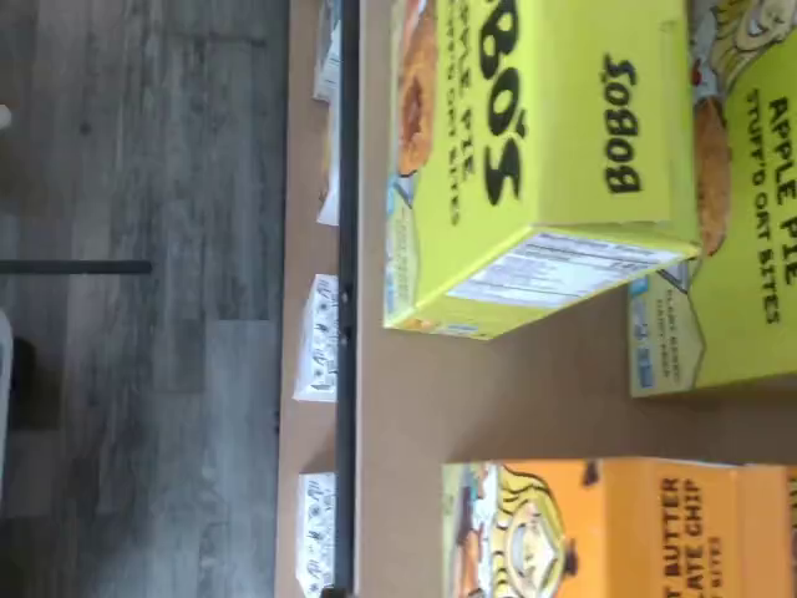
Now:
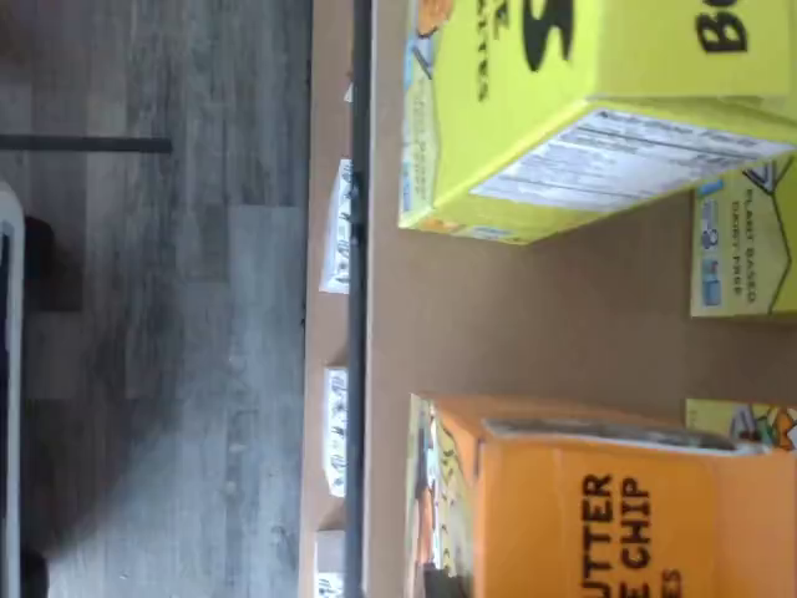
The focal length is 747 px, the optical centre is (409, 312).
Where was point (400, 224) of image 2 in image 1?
[385, 325]
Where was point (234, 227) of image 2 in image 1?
[210, 341]
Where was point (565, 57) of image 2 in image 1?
[517, 197]
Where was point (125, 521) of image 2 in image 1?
out of view
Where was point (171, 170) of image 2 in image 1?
[151, 289]
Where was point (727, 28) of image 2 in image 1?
[627, 176]
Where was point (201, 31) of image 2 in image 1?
[181, 163]
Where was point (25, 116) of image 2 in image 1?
[11, 244]
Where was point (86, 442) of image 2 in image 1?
[57, 561]
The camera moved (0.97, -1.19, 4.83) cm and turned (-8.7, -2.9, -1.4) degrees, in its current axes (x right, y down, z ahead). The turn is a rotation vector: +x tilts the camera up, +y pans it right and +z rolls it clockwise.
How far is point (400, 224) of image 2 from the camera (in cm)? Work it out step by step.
Same point in image 1: (385, 325)
Lens distortion: small
Without the rotation = (385, 325) rotated by (8.7, 2.9, 1.4) degrees = (424, 211)
Disparity in x = 424 - 400 = 24 px
Pixels from centre = 424 - 409 = 15 px
Depth = (focal length * move right - pixels from centre * move ahead) / disparity = (747 * 0.97 - 15 * 4.83) / 24 = (724.59 - 72.45) / 24 = 652.14 / 24 = 27.2 cm
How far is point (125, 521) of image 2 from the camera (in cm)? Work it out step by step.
Same point in image 1: out of view, so can't triangulate
Estimated depth: about 93.3 cm
